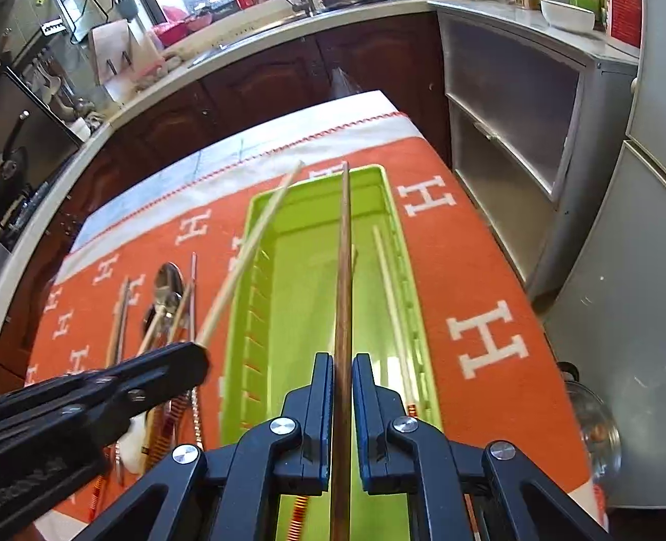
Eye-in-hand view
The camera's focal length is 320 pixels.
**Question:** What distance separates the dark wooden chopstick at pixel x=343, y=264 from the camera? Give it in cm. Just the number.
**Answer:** 14.9

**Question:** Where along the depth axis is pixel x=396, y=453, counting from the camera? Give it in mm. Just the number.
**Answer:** 70

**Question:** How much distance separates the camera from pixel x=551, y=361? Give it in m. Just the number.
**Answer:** 0.168

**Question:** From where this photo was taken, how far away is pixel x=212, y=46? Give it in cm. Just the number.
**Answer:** 110.6

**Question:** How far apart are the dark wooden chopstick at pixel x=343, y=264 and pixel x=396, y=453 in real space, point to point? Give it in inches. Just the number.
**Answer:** 3.7

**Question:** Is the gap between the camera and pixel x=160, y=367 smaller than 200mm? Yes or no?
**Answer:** yes

